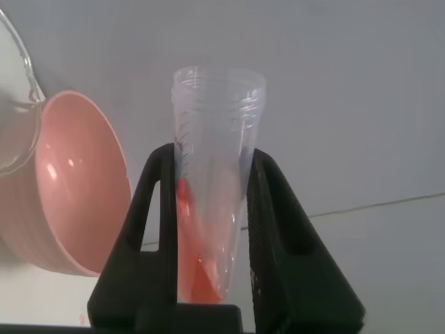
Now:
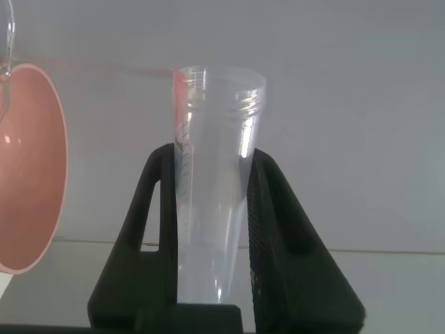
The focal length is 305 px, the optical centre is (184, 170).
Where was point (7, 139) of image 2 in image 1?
[70, 161]
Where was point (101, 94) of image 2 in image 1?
[141, 99]
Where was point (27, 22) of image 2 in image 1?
[62, 55]
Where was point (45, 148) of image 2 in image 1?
[104, 162]
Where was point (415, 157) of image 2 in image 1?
out of view
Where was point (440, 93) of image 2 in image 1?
out of view
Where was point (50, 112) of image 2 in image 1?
[99, 128]
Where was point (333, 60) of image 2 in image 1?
out of view
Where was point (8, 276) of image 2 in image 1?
hidden
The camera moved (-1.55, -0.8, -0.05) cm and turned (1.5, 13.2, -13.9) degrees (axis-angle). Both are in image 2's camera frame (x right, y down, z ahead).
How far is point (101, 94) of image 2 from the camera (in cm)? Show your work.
Same point in image 1: (141, 99)
Lens distortion: small
Corrected for the turn = (141, 99) rotated by (-1.5, -13.2, 13.9) degrees = (86, 86)
Disparity in x = 86 - 101 = -15 px
Pixels from centre = 86 - 184 = -98 px
Depth = (focal length * move right - pixels from centre * move ahead) / disparity = (305 * (-1.55) - (-98) * (-0.05)) / (-15) = (-472.75 - 4.9) / (-15) = -477.65 / (-15) = 31.8 cm
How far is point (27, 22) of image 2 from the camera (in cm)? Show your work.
Same point in image 1: (62, 55)
Lens distortion: small
Corrected for the turn = (62, 55) rotated by (-1.5, -13.2, 13.9) degrees = (9, 13)
Disparity in x = 9 - 27 = -18 px
Pixels from centre = 9 - 184 = -175 px
Depth = (focal length * move right - pixels from centre * move ahead) / disparity = (305 * (-1.55) - (-175) * (-0.05)) / (-18) = (-472.75 - 8.75) / (-18) = -481.5 / (-18) = 26.8 cm
